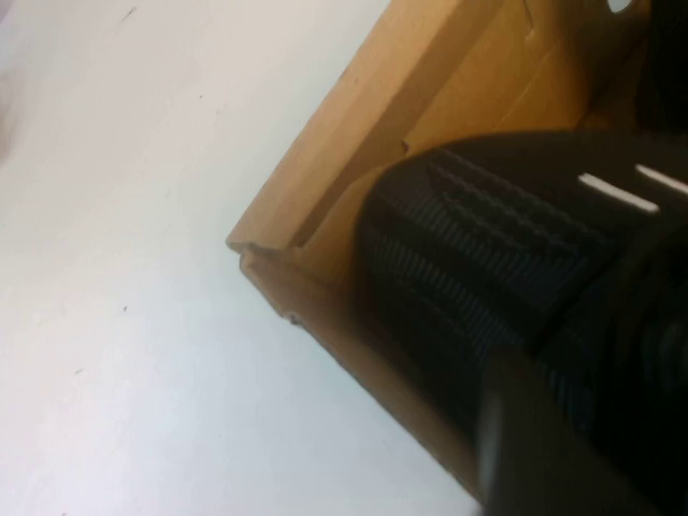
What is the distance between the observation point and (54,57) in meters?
0.667

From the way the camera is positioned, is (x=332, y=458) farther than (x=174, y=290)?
No

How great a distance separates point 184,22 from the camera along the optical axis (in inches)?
21.39

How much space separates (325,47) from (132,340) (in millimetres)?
232

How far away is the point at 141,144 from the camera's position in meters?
0.514

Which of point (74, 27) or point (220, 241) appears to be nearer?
point (220, 241)

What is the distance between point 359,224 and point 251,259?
4.1 cm

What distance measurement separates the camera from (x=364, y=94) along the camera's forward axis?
20.2 centimetres

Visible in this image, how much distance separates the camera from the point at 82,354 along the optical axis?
1.489ft

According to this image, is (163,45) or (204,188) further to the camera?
(163,45)

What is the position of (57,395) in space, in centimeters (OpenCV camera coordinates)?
(-19.1, 9.0, 45.0)

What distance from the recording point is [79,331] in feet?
1.528

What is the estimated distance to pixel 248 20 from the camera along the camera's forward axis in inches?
19.38

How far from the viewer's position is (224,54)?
1.624 ft

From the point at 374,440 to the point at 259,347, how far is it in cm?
9.4

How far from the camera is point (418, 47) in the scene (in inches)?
7.92

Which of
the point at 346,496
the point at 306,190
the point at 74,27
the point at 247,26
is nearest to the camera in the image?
the point at 306,190

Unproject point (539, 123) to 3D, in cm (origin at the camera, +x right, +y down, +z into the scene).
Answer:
(8.3, -5.8, 26.4)

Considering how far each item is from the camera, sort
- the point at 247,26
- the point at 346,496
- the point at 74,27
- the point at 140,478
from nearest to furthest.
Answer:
the point at 346,496 < the point at 140,478 < the point at 247,26 < the point at 74,27

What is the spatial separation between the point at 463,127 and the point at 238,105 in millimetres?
263

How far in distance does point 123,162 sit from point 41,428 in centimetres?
20.8

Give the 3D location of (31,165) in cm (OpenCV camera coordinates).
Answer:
(-28.0, -9.3, 60.4)

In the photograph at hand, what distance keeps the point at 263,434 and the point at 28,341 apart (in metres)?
0.248
